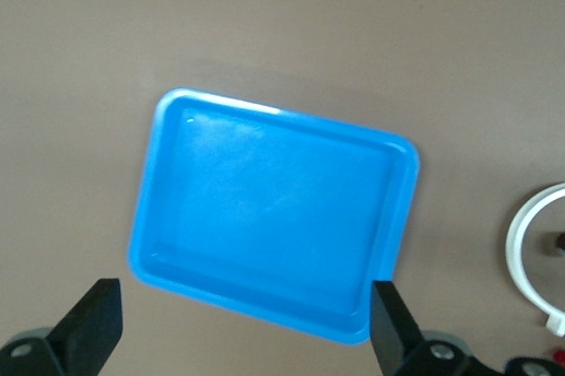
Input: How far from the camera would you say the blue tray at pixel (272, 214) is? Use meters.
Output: The camera sees the blue tray at pixel (272, 214) at a depth of 0.556 m.
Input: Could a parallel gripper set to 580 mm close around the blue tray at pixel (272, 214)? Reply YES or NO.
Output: YES.
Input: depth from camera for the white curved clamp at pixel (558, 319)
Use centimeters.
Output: Looking through the camera, the white curved clamp at pixel (558, 319) is about 48.7 cm away.
